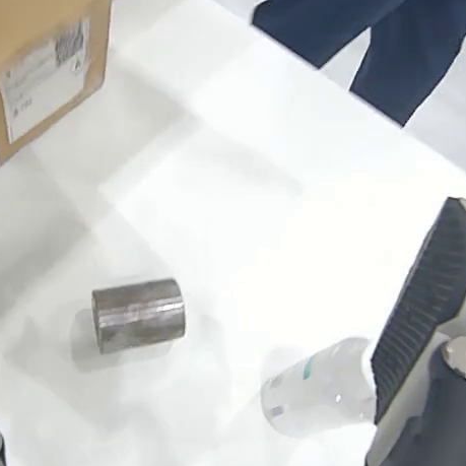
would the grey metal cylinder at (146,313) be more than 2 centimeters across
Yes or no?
yes
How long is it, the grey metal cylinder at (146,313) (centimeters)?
4.7
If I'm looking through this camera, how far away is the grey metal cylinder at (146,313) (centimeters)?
25.9
